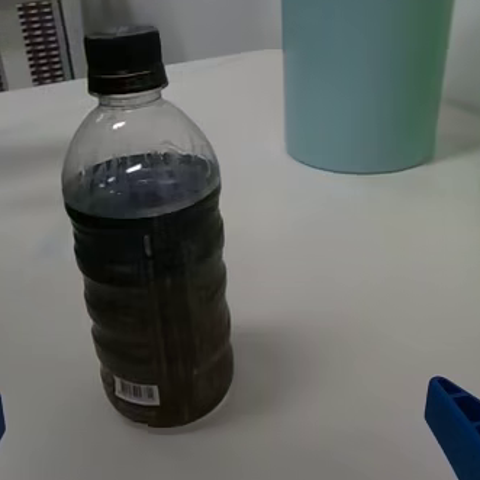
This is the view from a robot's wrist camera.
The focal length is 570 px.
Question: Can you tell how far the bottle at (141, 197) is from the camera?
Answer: 9 inches

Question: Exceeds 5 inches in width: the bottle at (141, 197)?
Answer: Nope

